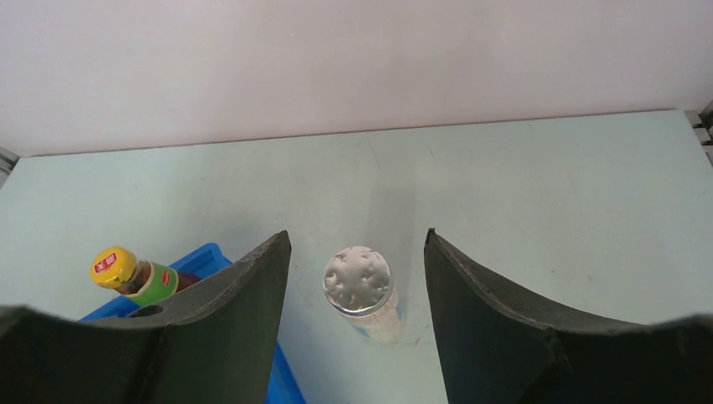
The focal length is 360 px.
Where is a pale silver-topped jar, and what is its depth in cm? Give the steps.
Location: (360, 288)
Endpoints: (333, 306), (394, 285)
Size in pixels = √((394 - 333)² + (306 - 285)²) = 65 px
Physical size ≈ 5.2 cm
Distance = focal length × physical size / size in pixels = 360 × 5.2 / 65 = 28.8 cm
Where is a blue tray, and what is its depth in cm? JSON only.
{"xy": [203, 261], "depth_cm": 41.8}
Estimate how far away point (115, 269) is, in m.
0.286
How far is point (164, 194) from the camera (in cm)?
57.4
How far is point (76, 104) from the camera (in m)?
0.561
